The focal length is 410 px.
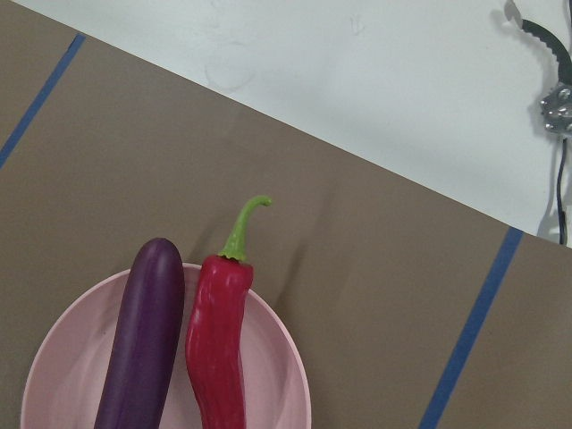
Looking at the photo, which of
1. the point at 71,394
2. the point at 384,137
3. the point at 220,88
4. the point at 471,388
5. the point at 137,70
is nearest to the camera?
the point at 471,388

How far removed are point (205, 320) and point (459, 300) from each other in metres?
0.178

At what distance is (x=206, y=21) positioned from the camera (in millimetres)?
490

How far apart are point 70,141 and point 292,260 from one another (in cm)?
22.1

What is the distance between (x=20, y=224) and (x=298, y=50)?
1.075ft

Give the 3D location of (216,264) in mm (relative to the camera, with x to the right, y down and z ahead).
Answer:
(-43, 30, 258)

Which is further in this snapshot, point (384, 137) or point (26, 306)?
point (384, 137)

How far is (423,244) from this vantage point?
307mm

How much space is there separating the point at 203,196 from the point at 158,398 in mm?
151

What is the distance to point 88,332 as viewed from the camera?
0.308m

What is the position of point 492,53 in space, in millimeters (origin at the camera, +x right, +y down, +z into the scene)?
(215, -171, 432)

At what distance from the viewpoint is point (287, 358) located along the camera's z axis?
0.920 feet

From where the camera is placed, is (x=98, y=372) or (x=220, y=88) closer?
(x=98, y=372)

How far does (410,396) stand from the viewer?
28.6 cm

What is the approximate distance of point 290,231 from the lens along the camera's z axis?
0.321m

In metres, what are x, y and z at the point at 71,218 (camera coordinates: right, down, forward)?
(-0.178, 0.002, 0.344)

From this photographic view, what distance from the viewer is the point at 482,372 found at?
28.4 centimetres

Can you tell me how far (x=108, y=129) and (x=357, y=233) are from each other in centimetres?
23.0

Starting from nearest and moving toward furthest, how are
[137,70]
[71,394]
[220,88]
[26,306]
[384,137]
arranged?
[71,394]
[26,306]
[137,70]
[384,137]
[220,88]

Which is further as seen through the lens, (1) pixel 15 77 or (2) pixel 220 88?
(2) pixel 220 88

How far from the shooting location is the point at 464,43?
0.440 m

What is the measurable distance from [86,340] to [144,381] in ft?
0.271

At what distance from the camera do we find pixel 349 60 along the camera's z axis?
45.4cm
